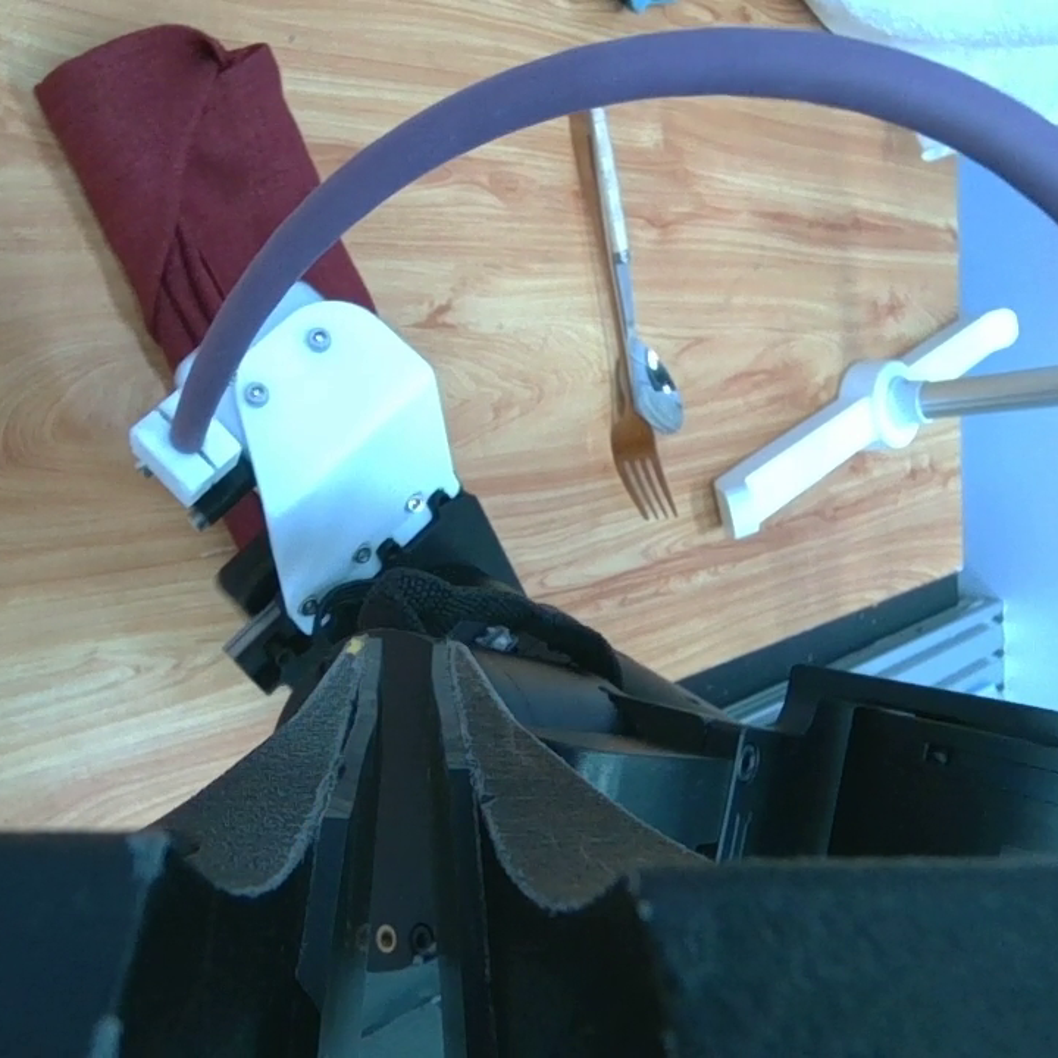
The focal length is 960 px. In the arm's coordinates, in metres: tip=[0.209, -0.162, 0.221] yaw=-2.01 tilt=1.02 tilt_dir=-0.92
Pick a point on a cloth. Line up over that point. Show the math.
Cloth: at (166, 105)
Going straight down, the gripper lands at: (29, 580)
Offset right in the image ≈ 0.034 m
Offset up in the image ≈ 0.158 m
Image right, in the arm's axes = (cos(yaw), sin(yaw)) = (cos(-2.01), sin(-2.01)) = (-0.425, -0.905)
Image up, in the arm's axes = (-sin(yaw), cos(yaw)) = (0.905, -0.425)
Move = offset right × image right + offset up × image up = 0.034 × (-0.425, -0.905) + 0.158 × (0.905, -0.425) = (0.129, -0.098) m
New position = tip + move = (0.209, -0.162) + (0.129, -0.098) = (0.338, -0.260) m
Distance to move = √(0.129² + (-0.098)²) = 0.162 m
Lined up before moving (within 0.02 m)? 0.162 ≥ 0.02, so no
